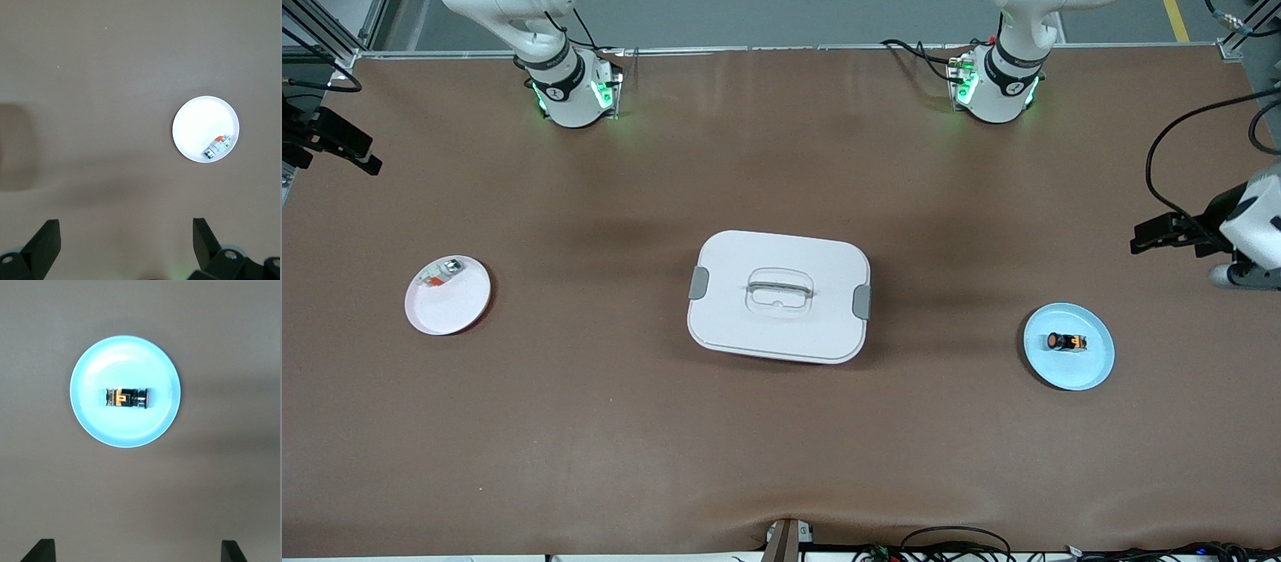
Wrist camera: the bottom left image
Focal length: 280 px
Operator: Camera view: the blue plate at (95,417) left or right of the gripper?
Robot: left
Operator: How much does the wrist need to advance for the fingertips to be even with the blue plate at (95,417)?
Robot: ~34 cm
